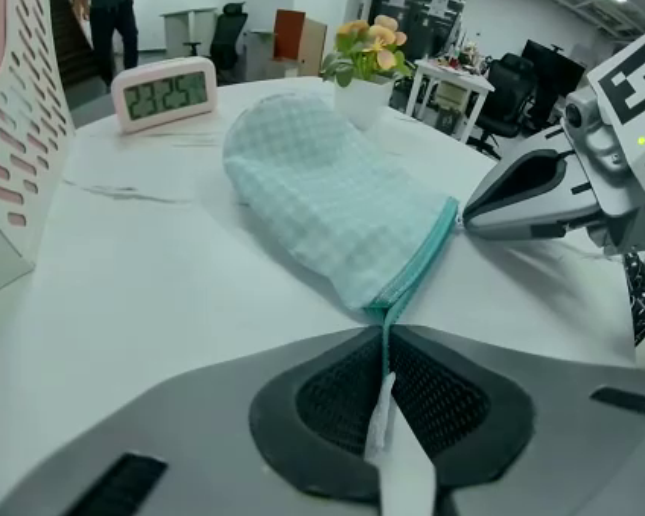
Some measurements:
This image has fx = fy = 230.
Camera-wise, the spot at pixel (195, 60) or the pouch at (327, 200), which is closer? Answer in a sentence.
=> Of the spot at pixel (195, 60) and the pouch at (327, 200), nearest the camera position is the pouch at (327, 200).
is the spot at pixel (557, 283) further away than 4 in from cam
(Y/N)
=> Y
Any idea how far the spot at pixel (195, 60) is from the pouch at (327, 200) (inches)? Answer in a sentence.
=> The distance separating the spot at pixel (195, 60) and the pouch at (327, 200) is roughly 11.6 in.
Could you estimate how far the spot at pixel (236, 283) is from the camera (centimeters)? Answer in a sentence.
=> The spot at pixel (236, 283) sits 14.3 cm from the camera.
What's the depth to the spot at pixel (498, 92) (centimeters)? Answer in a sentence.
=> The distance between the lens and the spot at pixel (498, 92) is 135.9 cm.
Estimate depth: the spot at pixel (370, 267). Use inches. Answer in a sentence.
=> The spot at pixel (370, 267) lies at roughly 5.3 in from the camera.
